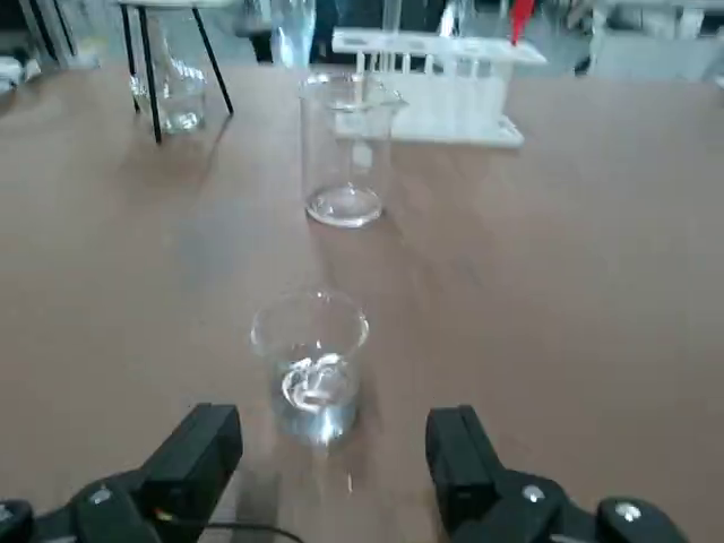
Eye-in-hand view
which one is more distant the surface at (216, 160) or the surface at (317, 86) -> The surface at (216, 160).
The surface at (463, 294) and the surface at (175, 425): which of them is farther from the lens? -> The surface at (463, 294).
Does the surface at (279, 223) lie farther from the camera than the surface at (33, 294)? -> Yes.
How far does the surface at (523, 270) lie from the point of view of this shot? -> About 0.322 m.
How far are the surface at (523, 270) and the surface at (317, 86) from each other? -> About 0.205 m.
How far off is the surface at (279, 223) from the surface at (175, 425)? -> About 0.186 m.
